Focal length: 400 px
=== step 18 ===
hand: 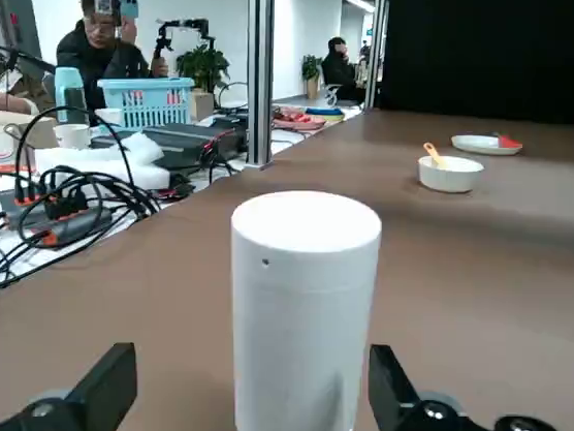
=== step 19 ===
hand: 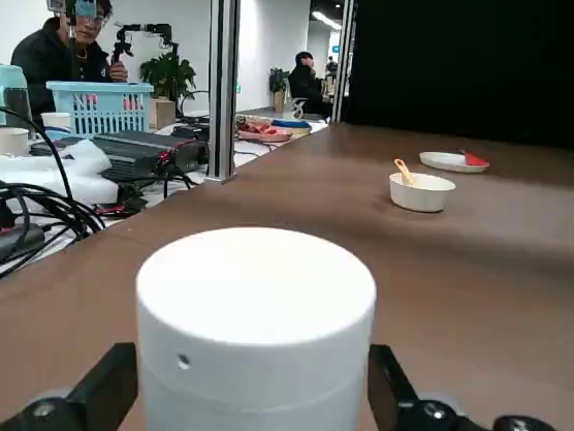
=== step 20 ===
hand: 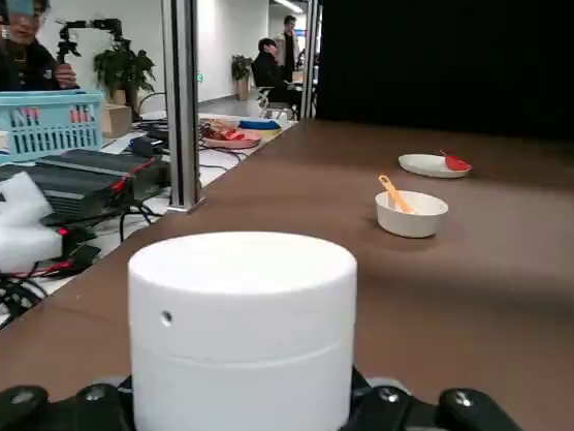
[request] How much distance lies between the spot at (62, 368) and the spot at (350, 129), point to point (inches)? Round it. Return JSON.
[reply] {"value_in": 56}
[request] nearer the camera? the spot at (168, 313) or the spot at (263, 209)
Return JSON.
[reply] {"value": "spot at (168, 313)"}
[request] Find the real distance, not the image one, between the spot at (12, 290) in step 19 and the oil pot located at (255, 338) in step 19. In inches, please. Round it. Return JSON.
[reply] {"value_in": 16}
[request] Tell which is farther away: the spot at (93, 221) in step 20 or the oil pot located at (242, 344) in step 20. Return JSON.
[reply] {"value": "spot at (93, 221) in step 20"}
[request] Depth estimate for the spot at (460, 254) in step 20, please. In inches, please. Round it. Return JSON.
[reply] {"value_in": 24}
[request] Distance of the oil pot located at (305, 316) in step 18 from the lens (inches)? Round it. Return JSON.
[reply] {"value_in": 6}
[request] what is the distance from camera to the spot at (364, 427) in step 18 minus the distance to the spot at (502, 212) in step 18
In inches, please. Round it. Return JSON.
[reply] {"value_in": -16}
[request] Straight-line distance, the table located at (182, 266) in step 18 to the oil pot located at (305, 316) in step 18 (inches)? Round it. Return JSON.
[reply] {"value_in": 14}
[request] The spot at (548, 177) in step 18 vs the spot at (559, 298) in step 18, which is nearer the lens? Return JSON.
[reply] {"value": "spot at (559, 298) in step 18"}
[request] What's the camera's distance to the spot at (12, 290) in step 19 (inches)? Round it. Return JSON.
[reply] {"value_in": 15}
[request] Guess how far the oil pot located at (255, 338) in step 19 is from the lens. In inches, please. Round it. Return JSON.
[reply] {"value_in": 3}
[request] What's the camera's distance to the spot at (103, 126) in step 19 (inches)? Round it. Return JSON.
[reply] {"value_in": 44}
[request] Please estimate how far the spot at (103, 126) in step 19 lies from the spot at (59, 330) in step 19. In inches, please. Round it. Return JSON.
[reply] {"value_in": 36}
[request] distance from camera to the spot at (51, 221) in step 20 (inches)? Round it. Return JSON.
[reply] {"value_in": 23}
